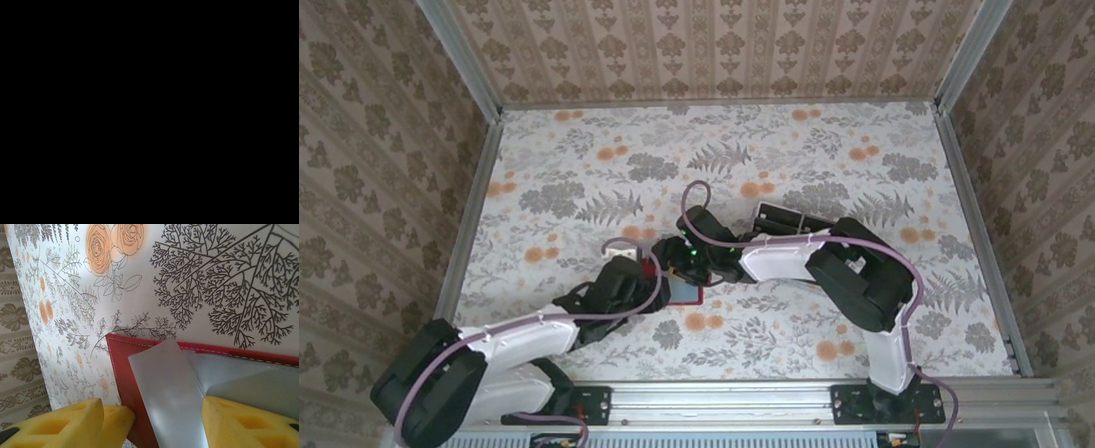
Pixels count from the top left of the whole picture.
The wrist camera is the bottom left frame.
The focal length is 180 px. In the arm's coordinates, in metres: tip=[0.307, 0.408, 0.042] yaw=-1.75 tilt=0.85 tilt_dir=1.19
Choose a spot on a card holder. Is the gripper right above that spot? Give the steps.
Card holder: pixel (119, 364)
Where the gripper would land: (179, 389)
Gap right in the image ≈ -0.065 m
Gap up in the image ≈ -0.007 m (measured parallel to the ground, though from here the point appears above the landing spot)
Image right, in the arm's axes = (cos(yaw), sin(yaw)) = (cos(-1.75), sin(-1.75)) = (-0.178, -0.984)
Image up, in the arm's axes = (-sin(yaw), cos(yaw)) = (0.984, -0.178)
Move = gap right * image right + gap up * image up = -0.065 * (-0.178, -0.984) + (-0.007) * (0.984, -0.178) = (0.005, 0.065) m
Goal = tip + move = (0.307, 0.408) + (0.005, 0.065) = (0.312, 0.473) m
Length of the move = sqrt(0.005^2 + 0.065^2) = 0.065 m
Lined up (within 0.02 m)? 0.065 >= 0.02, so no
